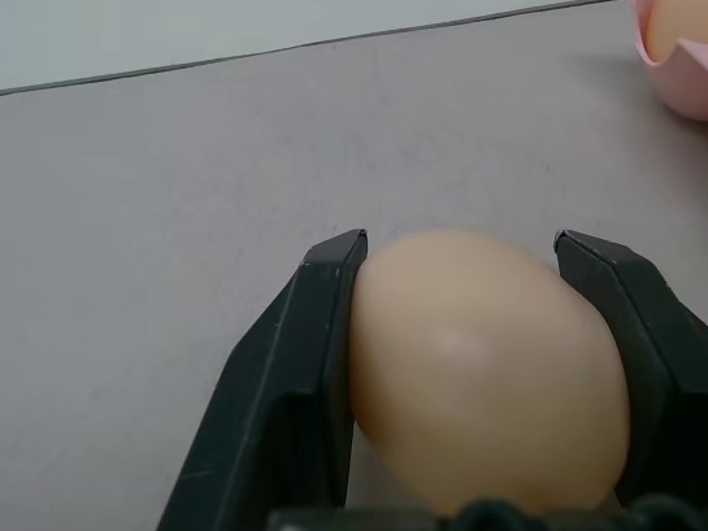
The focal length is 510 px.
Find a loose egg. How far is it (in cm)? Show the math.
Location: (485, 370)
Edges: (351, 373), (624, 369)
Span in the image = √((624 - 351)² + (373 - 369)²) = 273 px
Real span ≈ 3.8 cm
Depth = focal length × real span / span in the image = 510 × 3.8 / 273 = 7.1 cm
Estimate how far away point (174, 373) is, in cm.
9.9
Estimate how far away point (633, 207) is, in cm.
12.7
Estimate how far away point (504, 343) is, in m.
0.067
